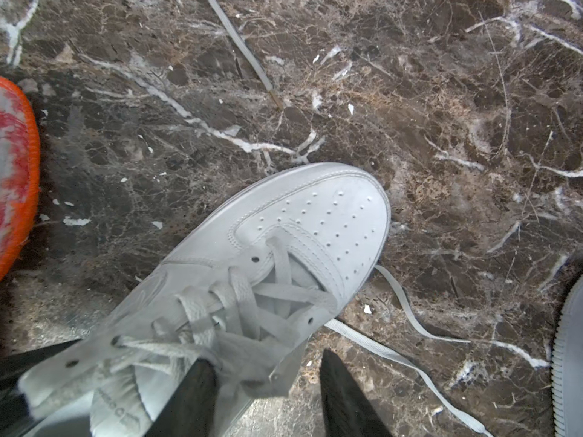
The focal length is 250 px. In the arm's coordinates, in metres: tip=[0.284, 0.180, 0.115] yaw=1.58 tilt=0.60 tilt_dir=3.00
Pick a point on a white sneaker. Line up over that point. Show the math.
White sneaker: pixel (271, 267)
Where the gripper would land: (251, 310)
Error right in the picture ≈ 0.006 m
Error up in the picture ≈ 0.033 m
Picture right, in the arm's axes = (cos(yaw), sin(yaw)) = (cos(1.58), sin(1.58)) = (-0.009, 1.000)
Picture up, in the arm's axes = (-sin(yaw), cos(yaw)) = (-1.000, -0.009)
Move = error right × picture right + error up × picture up = 0.006 × (-0.009, 1.000) + 0.033 × (-1.000, -0.009) = (-0.033, 0.006) m
New position = tip + move = (0.284, 0.180) + (-0.033, 0.006) = (0.251, 0.186) m
Length of the move = √((-0.033)² + 0.006²) = 0.034 m
Lined up already (within 0.02 m)? 0.034 ≥ 0.02, so no
